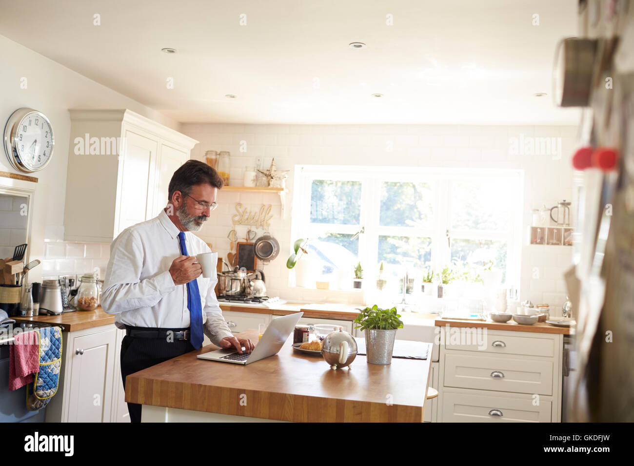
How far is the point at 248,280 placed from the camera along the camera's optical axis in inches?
184

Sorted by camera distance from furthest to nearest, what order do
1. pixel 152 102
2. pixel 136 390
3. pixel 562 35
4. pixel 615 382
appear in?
pixel 152 102
pixel 562 35
pixel 136 390
pixel 615 382

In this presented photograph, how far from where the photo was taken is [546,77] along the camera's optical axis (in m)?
3.25

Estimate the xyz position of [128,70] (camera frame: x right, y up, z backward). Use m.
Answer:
(-1.34, 1.16, -3.56)

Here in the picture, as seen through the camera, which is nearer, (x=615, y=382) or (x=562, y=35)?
(x=615, y=382)

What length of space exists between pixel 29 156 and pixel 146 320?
1876 mm

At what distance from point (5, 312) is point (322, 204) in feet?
9.67

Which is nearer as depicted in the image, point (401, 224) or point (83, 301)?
point (83, 301)

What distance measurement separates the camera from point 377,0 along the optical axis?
7.75ft

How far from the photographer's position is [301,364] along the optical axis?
1877mm

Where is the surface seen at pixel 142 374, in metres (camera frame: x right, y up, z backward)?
(-0.56, -0.45, -1.59)

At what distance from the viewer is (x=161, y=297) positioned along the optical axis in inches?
77.0

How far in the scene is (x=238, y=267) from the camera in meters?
4.86

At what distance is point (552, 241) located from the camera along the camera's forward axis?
14.3 feet

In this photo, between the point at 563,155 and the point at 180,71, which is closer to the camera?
the point at 180,71

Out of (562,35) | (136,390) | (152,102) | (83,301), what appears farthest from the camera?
(152,102)

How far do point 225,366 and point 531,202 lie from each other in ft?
11.6

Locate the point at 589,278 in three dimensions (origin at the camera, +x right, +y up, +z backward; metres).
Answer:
(0.13, -0.02, -0.24)

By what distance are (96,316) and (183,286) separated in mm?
1560

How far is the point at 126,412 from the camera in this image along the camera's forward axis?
3652 mm

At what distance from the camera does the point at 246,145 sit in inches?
197

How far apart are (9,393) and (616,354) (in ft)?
10.4

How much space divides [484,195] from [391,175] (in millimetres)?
892
